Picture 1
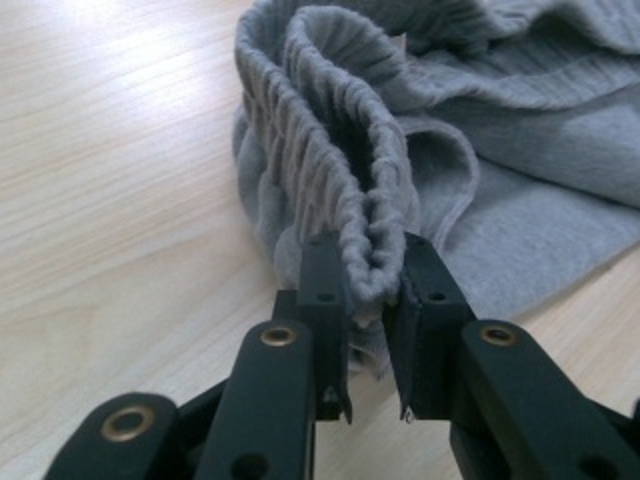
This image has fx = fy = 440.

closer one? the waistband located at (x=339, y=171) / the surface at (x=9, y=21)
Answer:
waistband located at (x=339, y=171)
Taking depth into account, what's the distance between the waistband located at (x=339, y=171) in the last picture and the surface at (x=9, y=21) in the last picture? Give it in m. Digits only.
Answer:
0.243
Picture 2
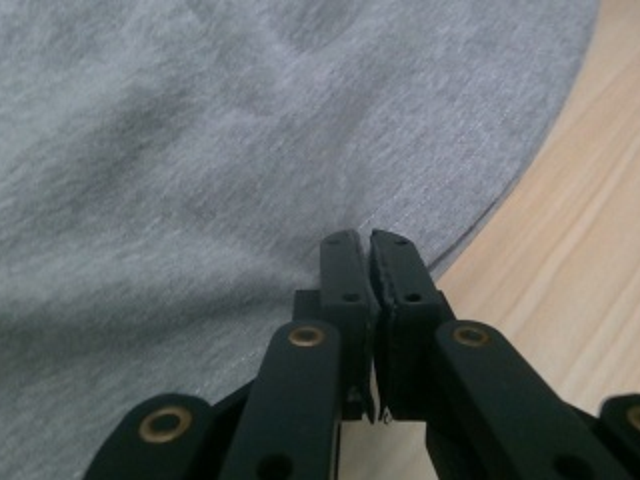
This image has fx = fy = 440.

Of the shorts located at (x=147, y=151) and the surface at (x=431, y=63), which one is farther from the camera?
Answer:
surface at (x=431, y=63)
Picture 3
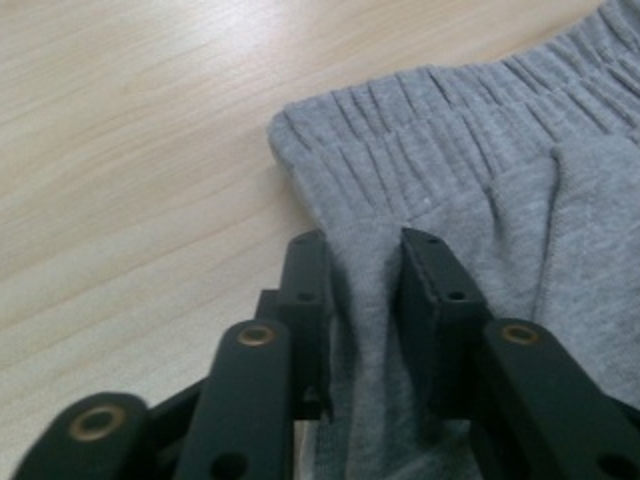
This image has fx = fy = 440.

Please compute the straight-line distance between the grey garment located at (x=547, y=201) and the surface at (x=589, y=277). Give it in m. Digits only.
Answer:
0.024
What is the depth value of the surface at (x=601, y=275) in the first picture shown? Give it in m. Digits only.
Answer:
0.177
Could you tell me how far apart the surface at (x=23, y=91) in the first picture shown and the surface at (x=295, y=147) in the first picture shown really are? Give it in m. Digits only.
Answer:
0.164
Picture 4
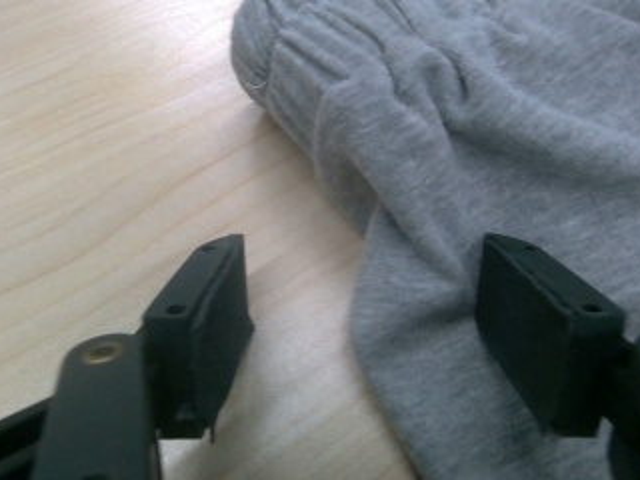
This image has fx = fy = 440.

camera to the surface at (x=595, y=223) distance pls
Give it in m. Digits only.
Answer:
0.082
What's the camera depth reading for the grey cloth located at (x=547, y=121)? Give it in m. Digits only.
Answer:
0.080
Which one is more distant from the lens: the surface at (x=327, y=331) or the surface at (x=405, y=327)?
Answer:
surface at (x=327, y=331)
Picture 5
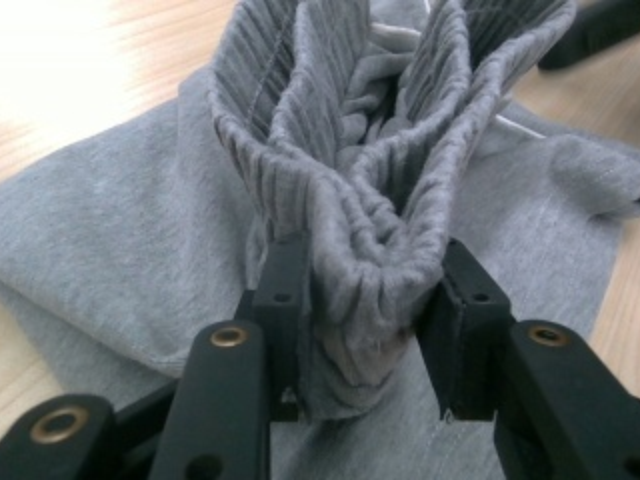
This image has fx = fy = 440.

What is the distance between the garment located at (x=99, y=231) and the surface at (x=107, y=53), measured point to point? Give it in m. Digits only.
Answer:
0.131
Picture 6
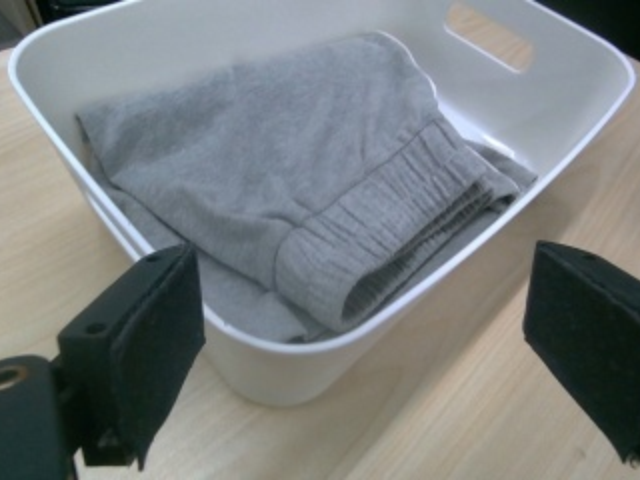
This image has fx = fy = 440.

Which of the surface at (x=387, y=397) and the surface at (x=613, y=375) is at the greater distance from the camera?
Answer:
surface at (x=387, y=397)
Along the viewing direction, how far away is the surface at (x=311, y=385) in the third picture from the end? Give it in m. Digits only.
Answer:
0.101
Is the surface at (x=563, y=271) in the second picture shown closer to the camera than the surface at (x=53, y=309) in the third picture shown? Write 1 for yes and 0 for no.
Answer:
0
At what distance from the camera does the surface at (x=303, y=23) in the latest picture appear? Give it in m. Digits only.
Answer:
0.302
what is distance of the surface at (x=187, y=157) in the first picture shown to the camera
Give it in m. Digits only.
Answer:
0.192
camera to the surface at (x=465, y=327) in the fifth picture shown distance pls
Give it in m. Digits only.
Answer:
0.074
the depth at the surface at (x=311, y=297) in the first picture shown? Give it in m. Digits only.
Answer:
0.077
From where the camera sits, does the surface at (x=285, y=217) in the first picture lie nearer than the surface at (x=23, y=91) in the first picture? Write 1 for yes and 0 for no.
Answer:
1
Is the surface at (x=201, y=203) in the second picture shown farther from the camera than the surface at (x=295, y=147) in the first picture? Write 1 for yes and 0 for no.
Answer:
0
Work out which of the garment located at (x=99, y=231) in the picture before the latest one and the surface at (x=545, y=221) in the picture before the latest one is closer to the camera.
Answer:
garment located at (x=99, y=231) in the picture before the latest one
